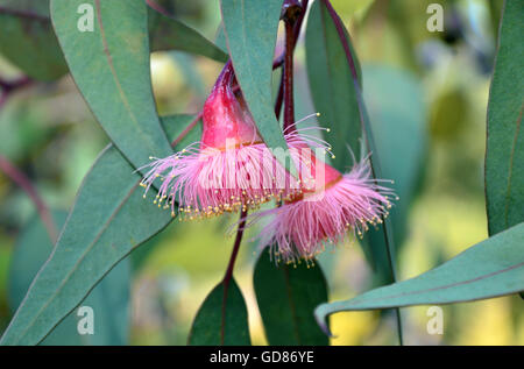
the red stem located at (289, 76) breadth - 0.2 cm.
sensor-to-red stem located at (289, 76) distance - 23.5 cm.
